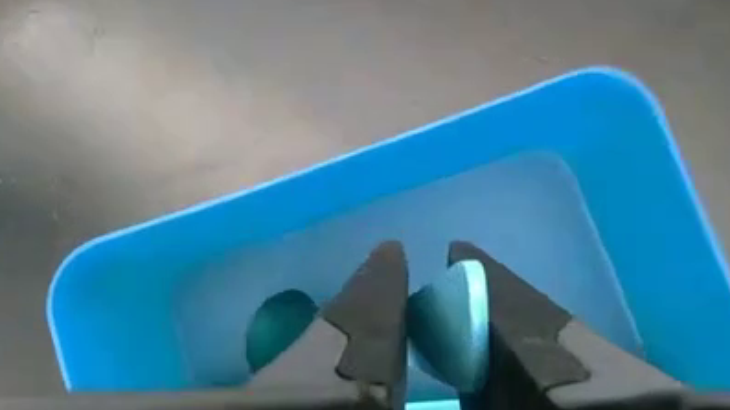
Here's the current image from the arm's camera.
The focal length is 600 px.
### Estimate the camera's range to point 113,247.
Looks like 19.0 centimeters.

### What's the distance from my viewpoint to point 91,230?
Somewhere near 25.3 centimeters.

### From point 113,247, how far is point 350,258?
I'd say 9.2 centimeters.

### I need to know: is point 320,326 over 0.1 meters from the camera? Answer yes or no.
no

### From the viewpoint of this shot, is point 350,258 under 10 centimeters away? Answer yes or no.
no

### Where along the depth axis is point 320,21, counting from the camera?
It's roughly 25.9 centimeters from the lens.

